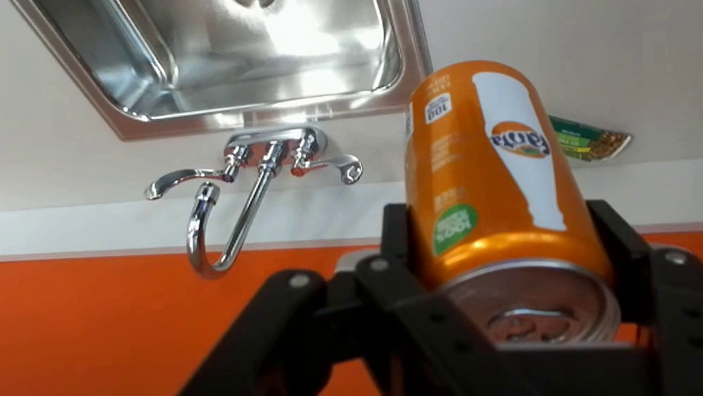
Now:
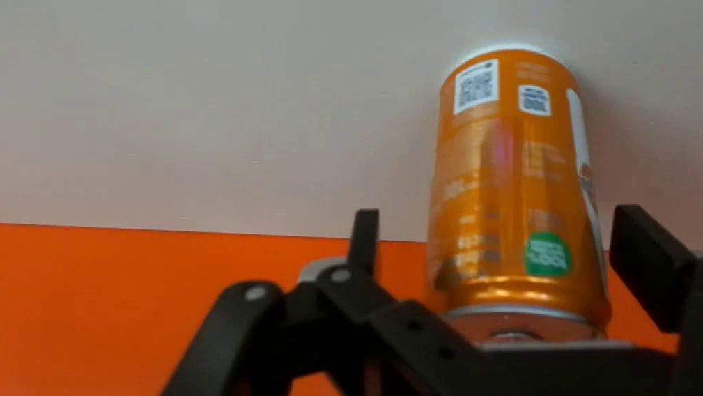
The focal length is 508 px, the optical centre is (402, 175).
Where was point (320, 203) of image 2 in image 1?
out of view
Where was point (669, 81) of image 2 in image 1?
out of view
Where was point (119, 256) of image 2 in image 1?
out of view
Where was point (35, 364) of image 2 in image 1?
out of view
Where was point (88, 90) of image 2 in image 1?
out of view
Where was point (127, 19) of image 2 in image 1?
out of view
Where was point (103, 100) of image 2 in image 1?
out of view
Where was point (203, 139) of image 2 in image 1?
out of view
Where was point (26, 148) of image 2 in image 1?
out of view
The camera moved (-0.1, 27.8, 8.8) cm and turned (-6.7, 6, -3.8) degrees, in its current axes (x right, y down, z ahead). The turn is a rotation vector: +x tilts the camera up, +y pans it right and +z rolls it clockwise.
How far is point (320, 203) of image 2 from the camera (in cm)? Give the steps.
Match in image 1: out of view, so can't triangulate
Estimated depth ≈ 29.5 cm
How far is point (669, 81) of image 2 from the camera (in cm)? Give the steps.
Match in image 1: out of view, so can't triangulate
Estimated depth ≈ 19.8 cm
